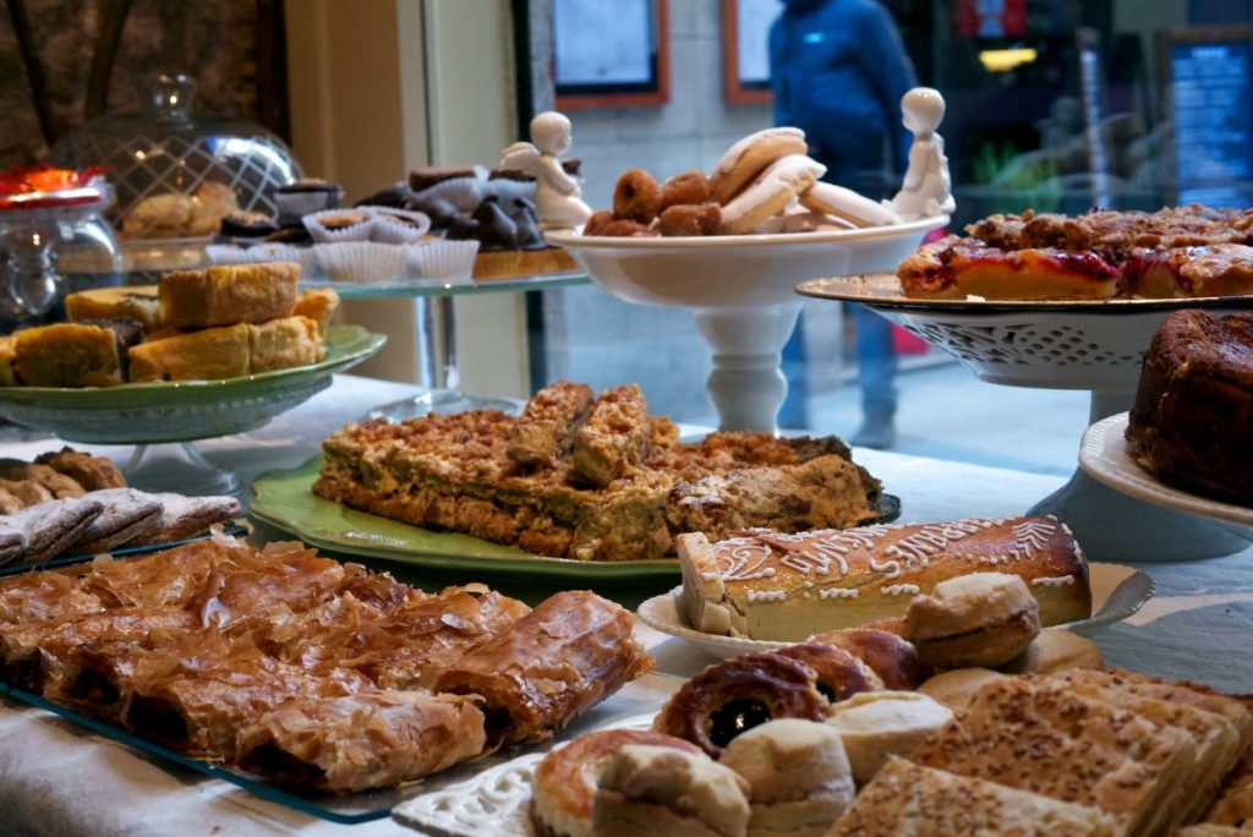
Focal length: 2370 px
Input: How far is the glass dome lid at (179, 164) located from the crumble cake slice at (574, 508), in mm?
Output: About 1190mm
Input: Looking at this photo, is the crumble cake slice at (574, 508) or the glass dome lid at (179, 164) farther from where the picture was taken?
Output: The glass dome lid
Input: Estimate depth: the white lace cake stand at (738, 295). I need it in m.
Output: About 1.581m
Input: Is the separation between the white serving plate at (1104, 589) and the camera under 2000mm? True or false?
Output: True
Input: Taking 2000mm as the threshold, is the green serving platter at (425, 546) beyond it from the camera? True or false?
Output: False
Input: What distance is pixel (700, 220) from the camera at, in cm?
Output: About 158.0cm
